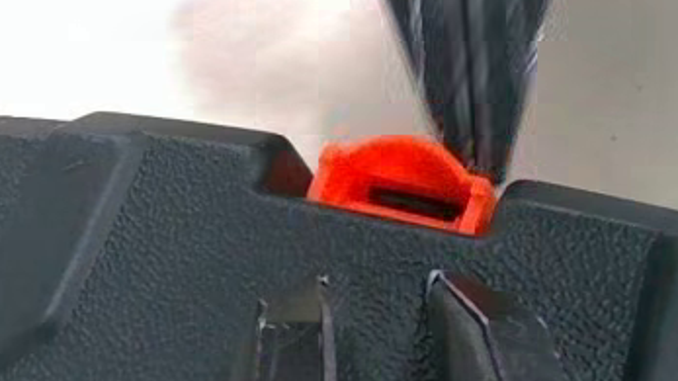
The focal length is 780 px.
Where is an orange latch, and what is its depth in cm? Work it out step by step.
Position in the image: (401, 182)
Edges: (319, 161), (495, 196)
Size in pixels = √((495 - 319)² + (196 - 161)²) = 179 px
Physical size ≈ 2.9 cm
Distance = focal length × physical size / size in pixels = 780 × 2.9 / 179 = 12.6 cm
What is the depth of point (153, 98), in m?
0.20
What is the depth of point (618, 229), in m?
0.11
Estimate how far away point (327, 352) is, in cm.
7.6
